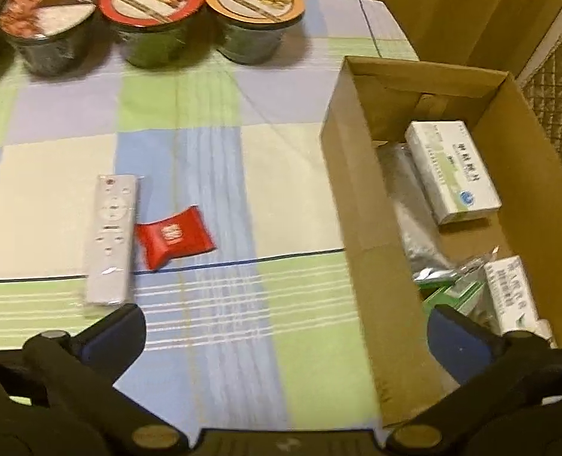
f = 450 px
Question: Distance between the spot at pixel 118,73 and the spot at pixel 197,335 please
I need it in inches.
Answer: 14.0 inches.

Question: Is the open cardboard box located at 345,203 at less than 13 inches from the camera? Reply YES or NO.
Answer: NO.

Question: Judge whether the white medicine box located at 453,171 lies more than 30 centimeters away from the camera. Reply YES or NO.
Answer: YES.

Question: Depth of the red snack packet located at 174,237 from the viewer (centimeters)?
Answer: 41.5 centimeters.

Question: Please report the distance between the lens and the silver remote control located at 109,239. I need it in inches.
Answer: 15.9 inches.

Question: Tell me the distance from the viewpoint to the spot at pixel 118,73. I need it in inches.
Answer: 20.8 inches.

